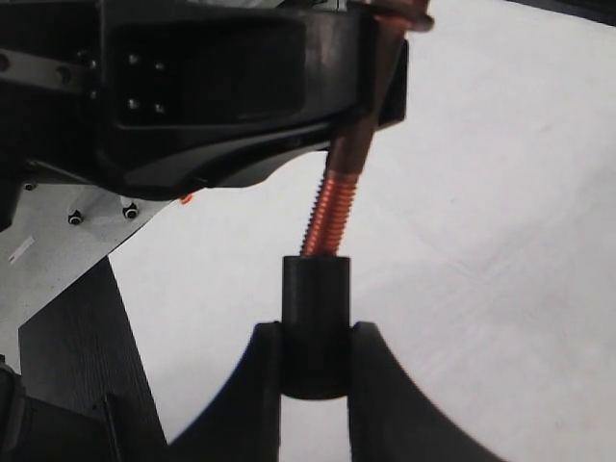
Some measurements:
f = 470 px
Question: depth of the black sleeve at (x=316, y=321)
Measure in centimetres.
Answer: roughly 11.1 centimetres

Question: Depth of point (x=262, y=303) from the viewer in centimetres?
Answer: roughly 49.3 centimetres

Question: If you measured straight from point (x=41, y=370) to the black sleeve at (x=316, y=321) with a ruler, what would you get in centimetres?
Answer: roughly 61.2 centimetres

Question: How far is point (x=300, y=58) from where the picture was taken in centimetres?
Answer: roughly 10.6 centimetres

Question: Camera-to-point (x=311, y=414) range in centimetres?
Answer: roughly 39.7 centimetres

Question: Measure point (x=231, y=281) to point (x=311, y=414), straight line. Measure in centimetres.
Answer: roughly 18.5 centimetres

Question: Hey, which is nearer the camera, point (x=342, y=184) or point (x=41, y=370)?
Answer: point (x=342, y=184)

